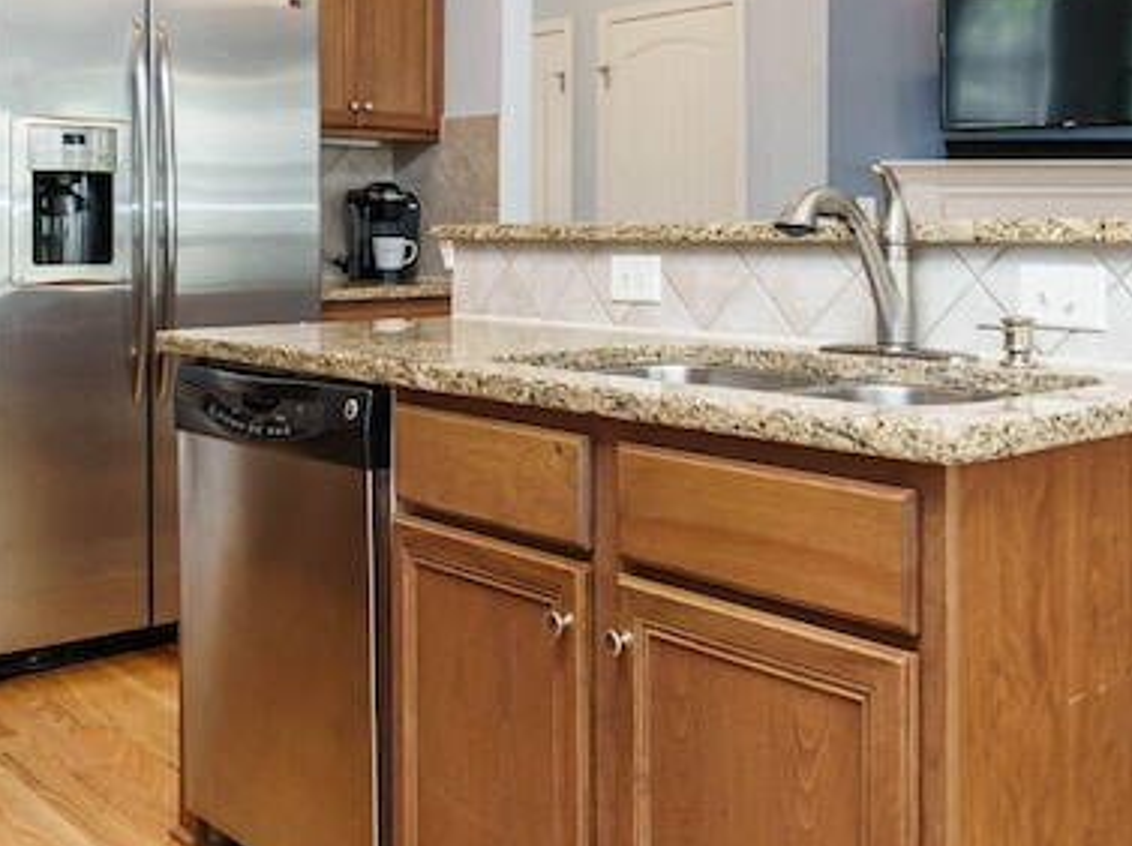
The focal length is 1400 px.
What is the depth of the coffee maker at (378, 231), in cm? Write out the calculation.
Edges: (383, 180), (383, 281)
Actual size ~ 32.9 cm
Size in the image = 281 - 180 = 101 px
Distance from the camera = focal length * actual size / size in the image = 1400 * 32.9 / 101 = 456.0 cm
